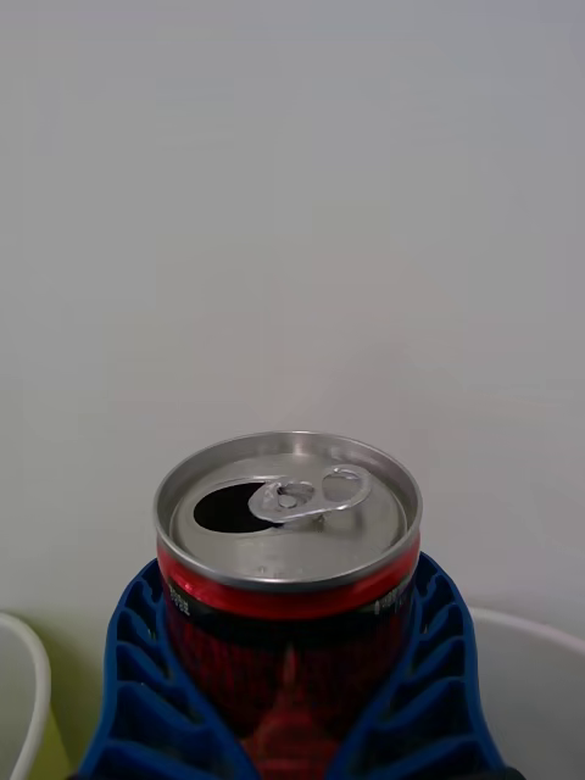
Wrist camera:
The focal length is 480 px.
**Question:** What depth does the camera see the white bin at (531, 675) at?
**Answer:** 0.209m

